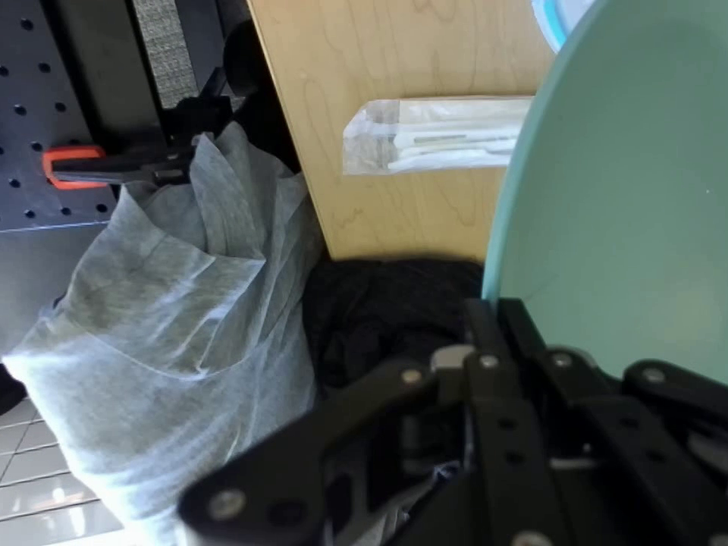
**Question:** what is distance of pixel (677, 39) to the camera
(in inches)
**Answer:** The distance from the camera to pixel (677, 39) is 7 inches.

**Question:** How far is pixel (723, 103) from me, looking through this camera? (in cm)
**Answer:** From the viewpoint of this photo, pixel (723, 103) is 19 centimeters away.

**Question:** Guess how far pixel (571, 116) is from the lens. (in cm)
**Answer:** Pixel (571, 116) sits 16 centimeters from the camera.

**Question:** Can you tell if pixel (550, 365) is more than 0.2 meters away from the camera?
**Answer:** No.

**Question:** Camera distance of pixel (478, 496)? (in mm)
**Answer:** The depth of pixel (478, 496) is 80 millimeters.

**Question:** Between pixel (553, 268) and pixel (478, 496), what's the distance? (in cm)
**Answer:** The direct distance between pixel (553, 268) and pixel (478, 496) works out to 11 centimeters.

